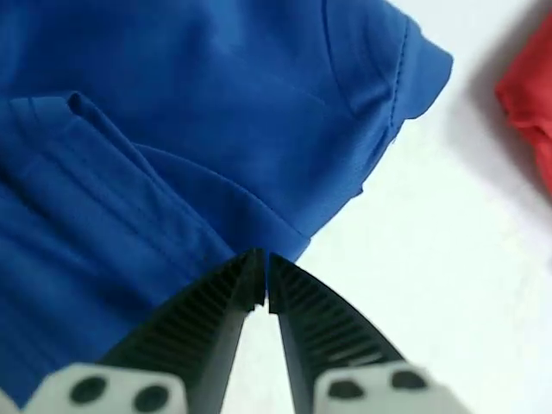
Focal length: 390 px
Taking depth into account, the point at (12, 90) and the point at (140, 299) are 3.6 in apart.
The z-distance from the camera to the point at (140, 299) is 5.5 in.
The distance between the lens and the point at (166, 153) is 5.7 in.
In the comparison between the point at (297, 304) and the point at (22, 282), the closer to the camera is the point at (297, 304).
